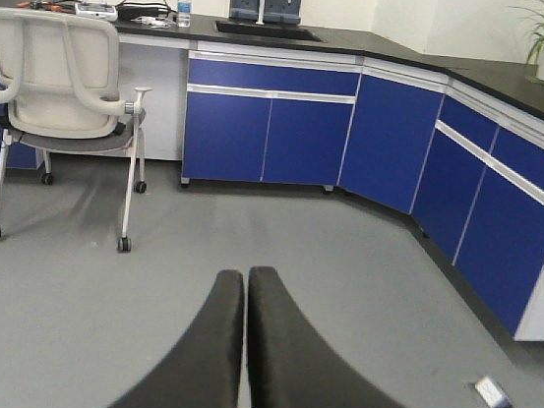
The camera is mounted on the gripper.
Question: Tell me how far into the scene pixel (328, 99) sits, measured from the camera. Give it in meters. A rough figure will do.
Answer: The depth is 2.24 meters.

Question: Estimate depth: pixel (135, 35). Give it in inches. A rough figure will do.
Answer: It's about 78 inches away.

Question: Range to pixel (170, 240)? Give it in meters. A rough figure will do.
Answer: 1.96 meters from the camera.

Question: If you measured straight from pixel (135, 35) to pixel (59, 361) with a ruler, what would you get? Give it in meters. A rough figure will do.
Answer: 1.30 meters

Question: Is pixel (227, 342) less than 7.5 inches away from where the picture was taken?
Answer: yes

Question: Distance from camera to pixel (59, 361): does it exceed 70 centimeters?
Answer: yes

